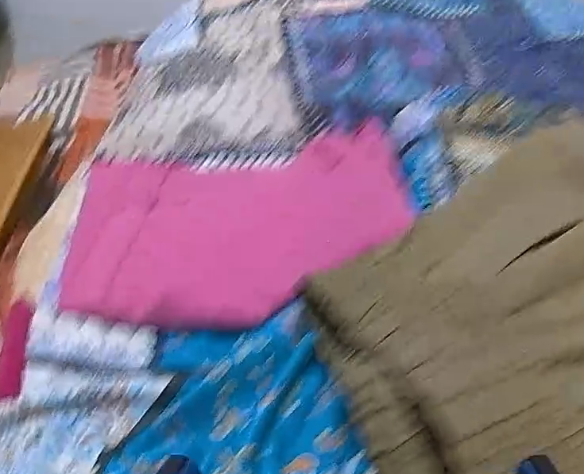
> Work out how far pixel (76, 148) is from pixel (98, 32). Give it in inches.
34.4
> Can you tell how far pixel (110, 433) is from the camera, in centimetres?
23.7
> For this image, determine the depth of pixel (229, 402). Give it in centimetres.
24.4
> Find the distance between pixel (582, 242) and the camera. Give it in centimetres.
19.8
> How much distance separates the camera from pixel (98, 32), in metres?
1.327
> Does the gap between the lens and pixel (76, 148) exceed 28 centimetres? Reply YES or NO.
YES
